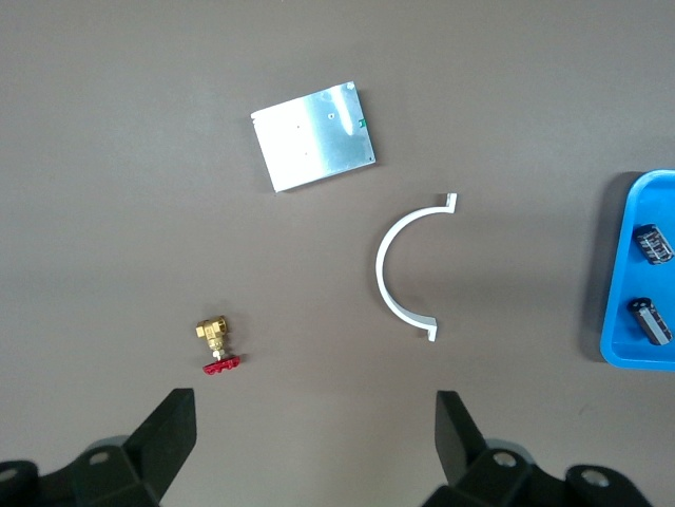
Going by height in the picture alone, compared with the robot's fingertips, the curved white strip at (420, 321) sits higher.
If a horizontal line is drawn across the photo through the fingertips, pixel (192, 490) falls below it.
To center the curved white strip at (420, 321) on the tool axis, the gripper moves 0.12 metres right and 0.06 metres down.
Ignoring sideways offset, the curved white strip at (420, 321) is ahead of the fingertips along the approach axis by 0.38 metres.
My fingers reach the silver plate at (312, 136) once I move 0.02 metres left, 0.18 metres up and 0.35 metres forward.
